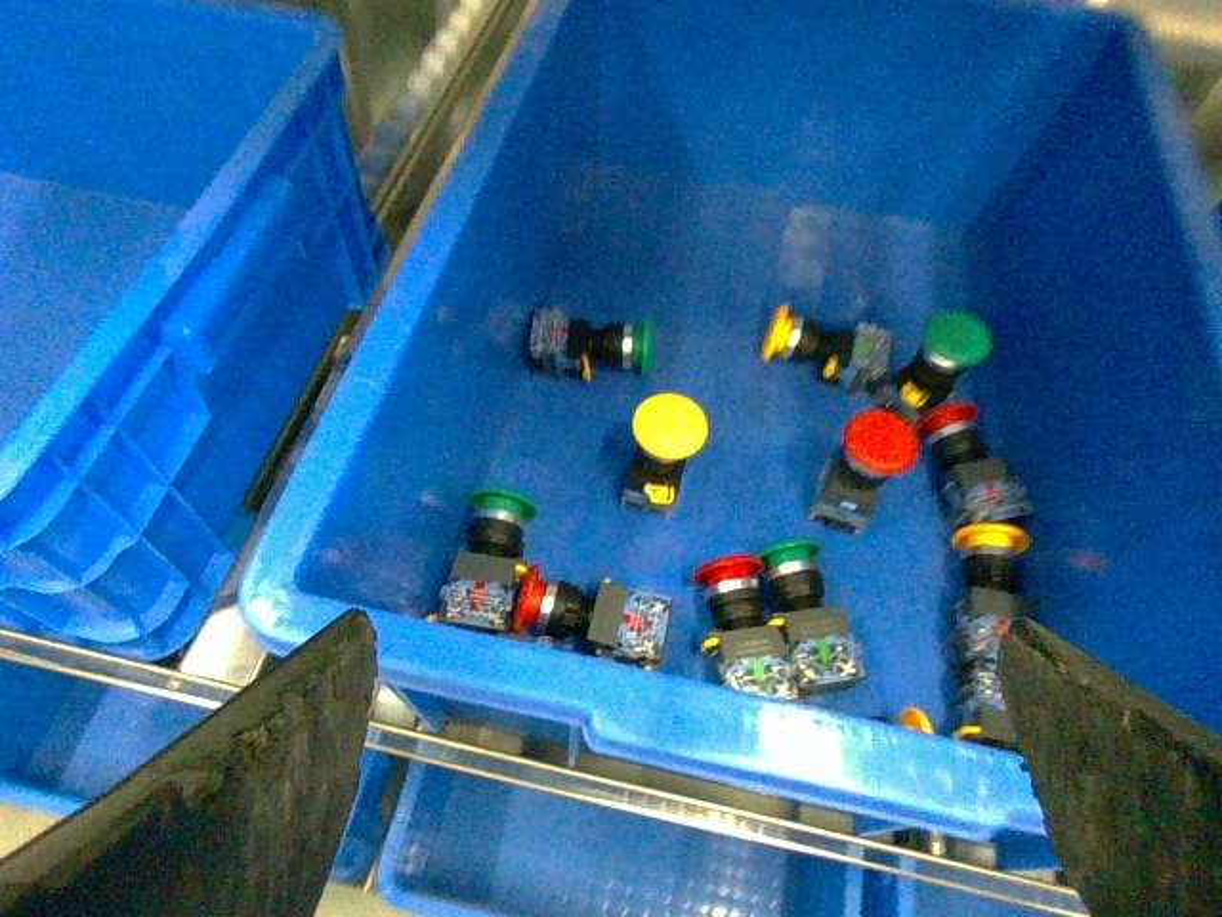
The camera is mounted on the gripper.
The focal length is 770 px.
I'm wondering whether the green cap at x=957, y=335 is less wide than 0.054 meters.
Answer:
yes
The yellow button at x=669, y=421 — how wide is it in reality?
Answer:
0.04 meters
